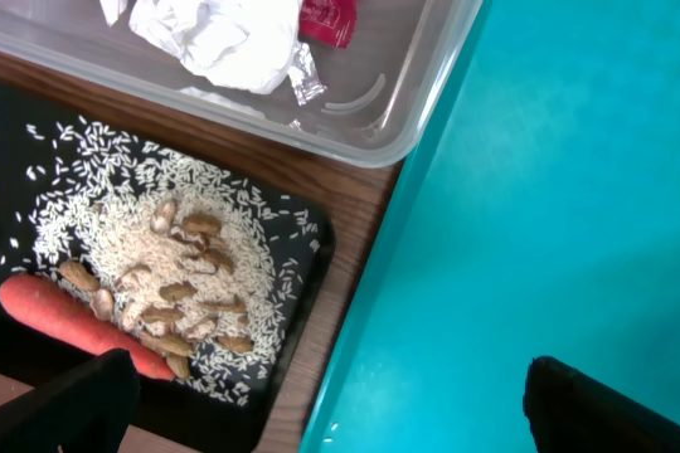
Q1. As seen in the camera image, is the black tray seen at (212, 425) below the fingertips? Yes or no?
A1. Yes.

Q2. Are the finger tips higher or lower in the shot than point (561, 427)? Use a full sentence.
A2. In the shot, the finger tips appear higher than point (561, 427).

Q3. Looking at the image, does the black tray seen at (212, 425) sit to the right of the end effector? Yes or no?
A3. No

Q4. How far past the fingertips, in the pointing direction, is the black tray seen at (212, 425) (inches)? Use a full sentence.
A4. Looking down the gripper's axis, the fingertips are behind the black tray seen at (212, 425) by 5.1 inches.

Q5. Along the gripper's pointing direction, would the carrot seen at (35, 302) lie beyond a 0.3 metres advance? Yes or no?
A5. No

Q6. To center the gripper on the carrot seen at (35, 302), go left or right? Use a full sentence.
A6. For alignment with the carrot seen at (35, 302), the direction of travel is left.

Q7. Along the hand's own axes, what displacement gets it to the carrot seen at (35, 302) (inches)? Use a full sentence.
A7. Using the gripper's own axes, the move from the fingertips to the carrot seen at (35, 302) is 8.0 inches to the left, 3.8 inches down and 6.1 inches forward.

